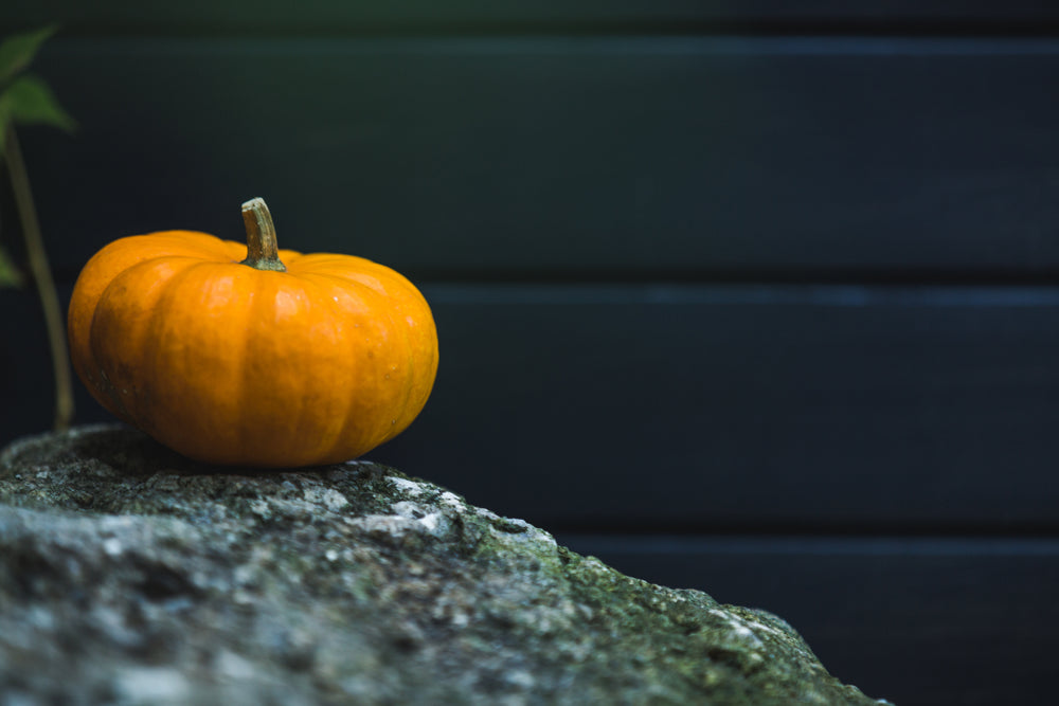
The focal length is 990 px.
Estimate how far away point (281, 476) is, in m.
0.249
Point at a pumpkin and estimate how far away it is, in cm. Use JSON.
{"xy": [252, 345], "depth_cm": 23.6}
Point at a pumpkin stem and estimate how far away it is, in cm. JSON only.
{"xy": [261, 237], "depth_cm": 25.7}
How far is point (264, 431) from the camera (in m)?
0.240
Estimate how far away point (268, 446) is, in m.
0.243
